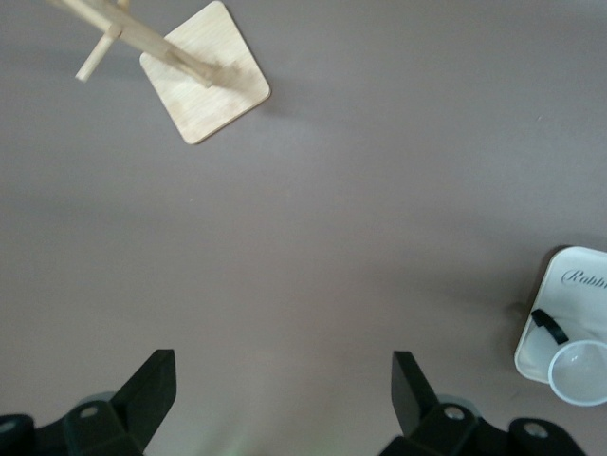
The actual distance between pixel (x=67, y=242) and pixel (x=22, y=123) is close to 0.220 m.
Of the pair pixel (x=95, y=394) and pixel (x=326, y=208), the one farther out is pixel (x=95, y=394).
Pixel (x=67, y=242) and pixel (x=446, y=223) differ in depth, and the closer of them is pixel (x=446, y=223).
Pixel (x=95, y=394) and pixel (x=326, y=208) sit about 0.583 m from each other.
A straight line from pixel (x=91, y=275) to pixel (x=446, y=223) would be 0.626 m long.
Comparing how far pixel (x=22, y=123) and pixel (x=540, y=14) are from the camera, the farther is pixel (x=22, y=123).
Relative to the camera, pixel (x=91, y=275) sits at a depth of 0.669 m.
